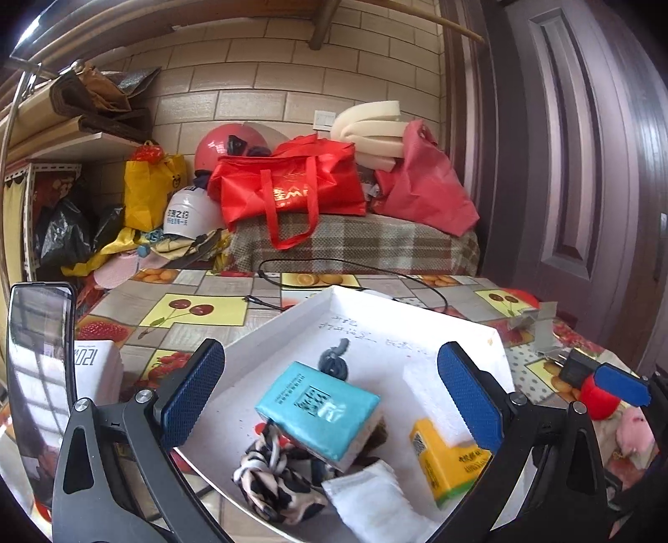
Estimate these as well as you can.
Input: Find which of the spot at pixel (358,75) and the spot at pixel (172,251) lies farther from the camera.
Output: The spot at pixel (358,75).
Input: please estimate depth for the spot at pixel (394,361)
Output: 280 mm.
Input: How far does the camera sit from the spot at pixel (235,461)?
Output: 137 mm.
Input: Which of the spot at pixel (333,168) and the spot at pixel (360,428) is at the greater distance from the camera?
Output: The spot at pixel (333,168).
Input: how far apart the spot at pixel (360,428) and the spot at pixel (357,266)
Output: 580 mm.
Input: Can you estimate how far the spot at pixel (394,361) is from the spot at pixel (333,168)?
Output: 492 mm.
